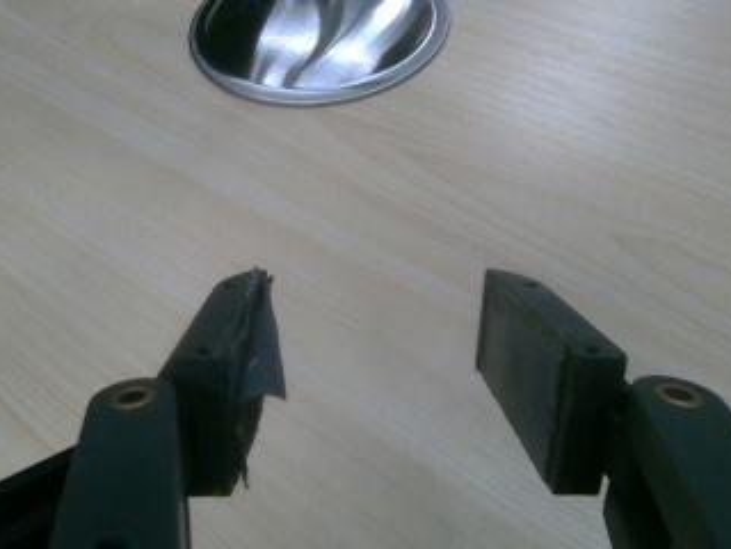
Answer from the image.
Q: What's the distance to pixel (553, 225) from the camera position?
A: About 211 millimetres from the camera.
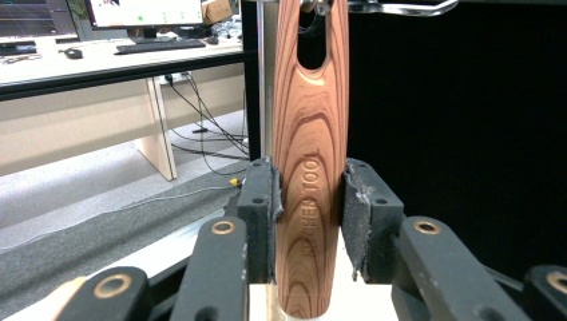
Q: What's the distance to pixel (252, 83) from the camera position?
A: About 1333 millimetres from the camera.
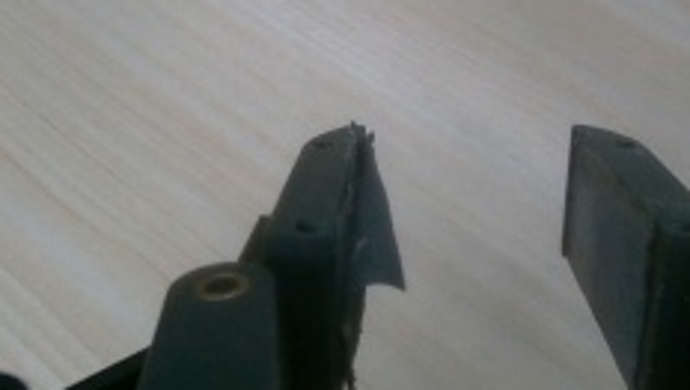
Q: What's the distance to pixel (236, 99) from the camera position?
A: About 174 millimetres from the camera.
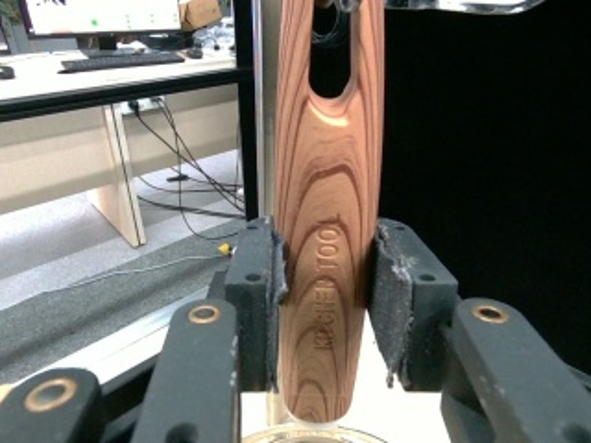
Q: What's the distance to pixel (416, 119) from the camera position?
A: About 1042 millimetres from the camera.
